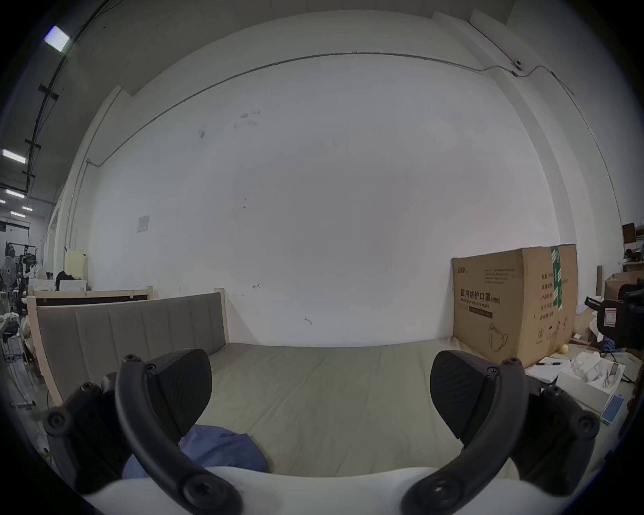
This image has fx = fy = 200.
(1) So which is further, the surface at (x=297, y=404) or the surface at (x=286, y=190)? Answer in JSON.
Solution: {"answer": "surface at (x=286, y=190)"}
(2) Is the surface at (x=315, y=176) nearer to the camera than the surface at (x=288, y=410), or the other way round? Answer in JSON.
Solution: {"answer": "surface at (x=288, y=410)"}
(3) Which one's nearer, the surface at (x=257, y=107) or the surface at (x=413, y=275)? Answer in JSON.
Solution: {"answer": "surface at (x=413, y=275)"}
